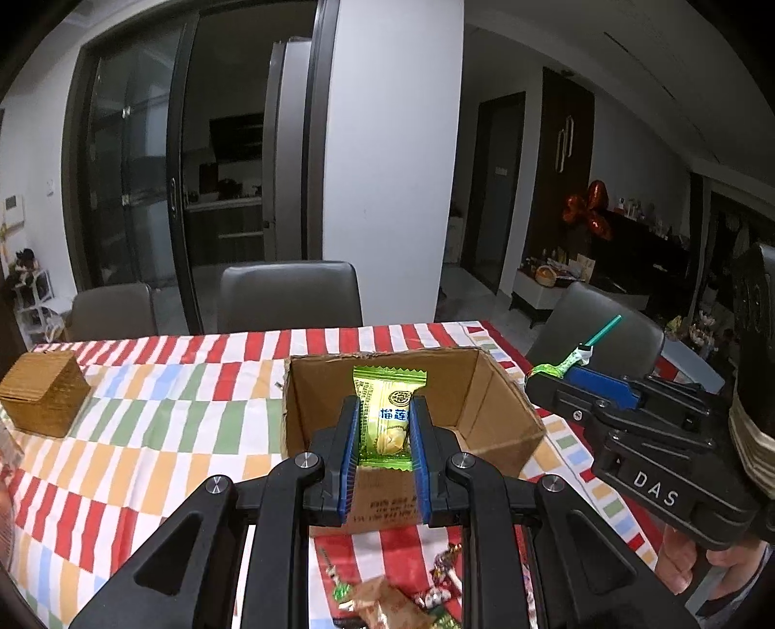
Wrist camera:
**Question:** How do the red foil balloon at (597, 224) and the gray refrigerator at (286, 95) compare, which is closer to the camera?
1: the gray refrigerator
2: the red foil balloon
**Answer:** 1

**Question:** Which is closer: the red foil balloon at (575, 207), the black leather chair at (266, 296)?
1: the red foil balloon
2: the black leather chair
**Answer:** 2

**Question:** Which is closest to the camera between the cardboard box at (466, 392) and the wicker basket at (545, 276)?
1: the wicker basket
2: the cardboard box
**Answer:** 2

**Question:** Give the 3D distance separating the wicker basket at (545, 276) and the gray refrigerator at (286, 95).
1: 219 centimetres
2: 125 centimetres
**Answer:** 1

